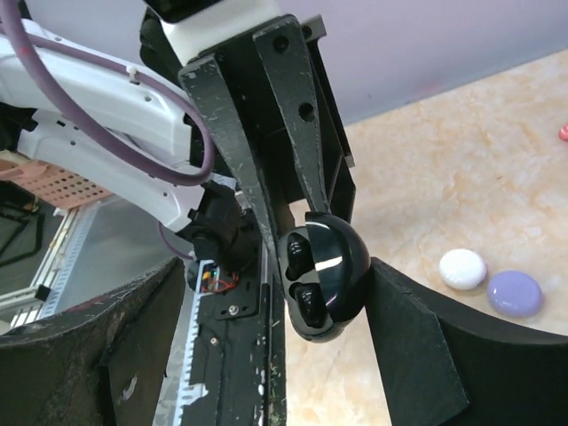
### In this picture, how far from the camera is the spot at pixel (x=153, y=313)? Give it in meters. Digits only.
0.108

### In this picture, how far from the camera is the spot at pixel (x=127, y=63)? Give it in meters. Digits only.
0.303

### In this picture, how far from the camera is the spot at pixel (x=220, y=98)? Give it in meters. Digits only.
0.168

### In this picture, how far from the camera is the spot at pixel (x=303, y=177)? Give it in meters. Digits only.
0.161

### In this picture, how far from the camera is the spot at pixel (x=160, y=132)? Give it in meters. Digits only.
0.311

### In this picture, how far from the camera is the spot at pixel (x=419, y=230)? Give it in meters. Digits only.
0.464

